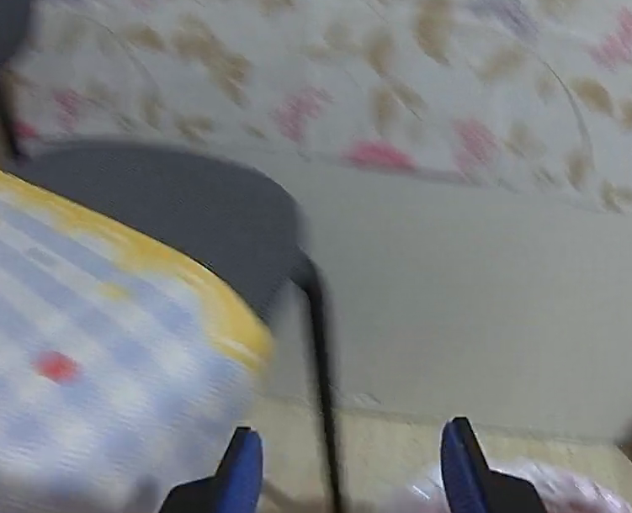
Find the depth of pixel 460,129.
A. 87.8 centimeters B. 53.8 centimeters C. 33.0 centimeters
B
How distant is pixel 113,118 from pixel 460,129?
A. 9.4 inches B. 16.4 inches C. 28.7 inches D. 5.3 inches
B
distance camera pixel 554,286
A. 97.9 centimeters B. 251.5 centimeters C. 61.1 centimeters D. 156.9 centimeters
C
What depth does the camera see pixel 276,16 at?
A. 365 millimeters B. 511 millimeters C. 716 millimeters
B
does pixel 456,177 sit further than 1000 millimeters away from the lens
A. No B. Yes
A
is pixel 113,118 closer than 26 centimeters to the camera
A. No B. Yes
A
